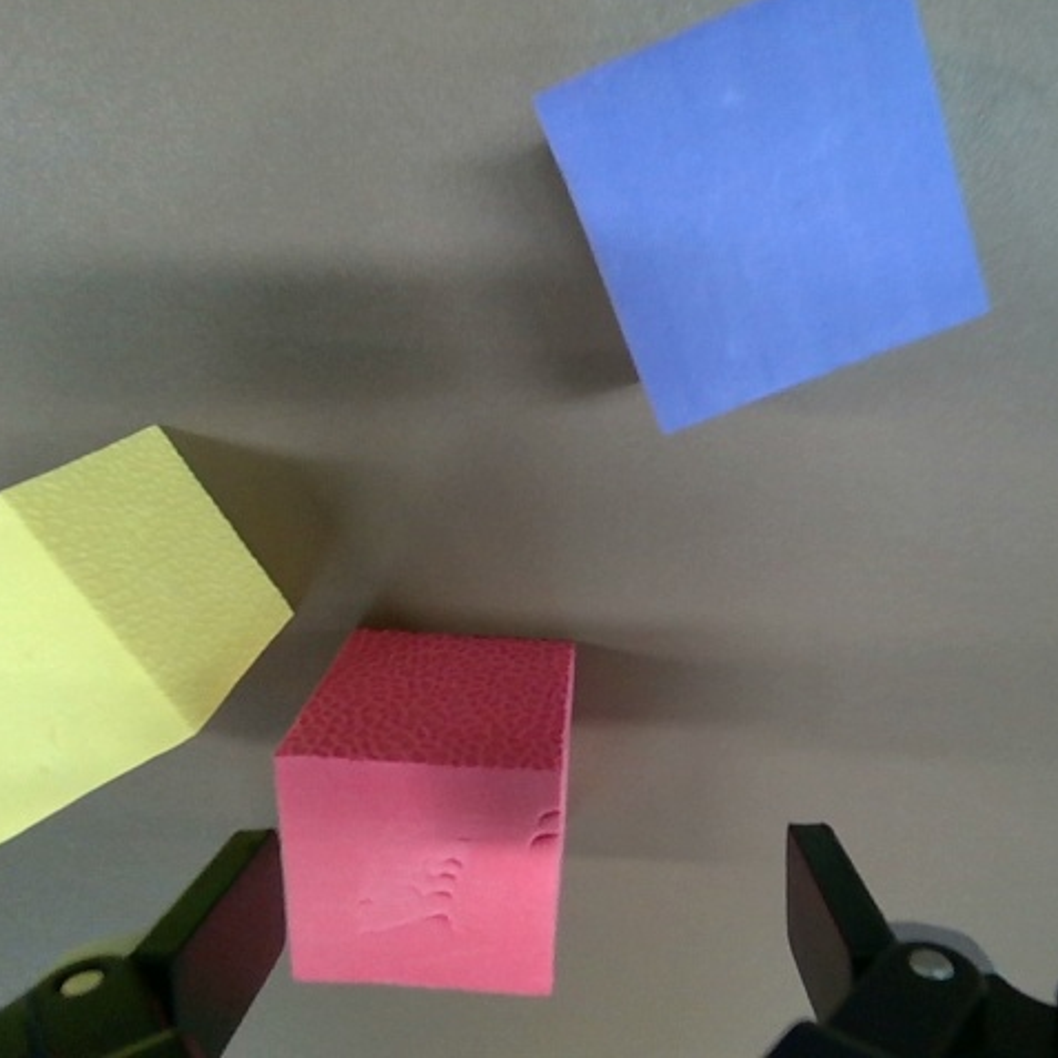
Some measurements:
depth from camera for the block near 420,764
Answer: 7.0 in
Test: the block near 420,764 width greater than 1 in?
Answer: yep
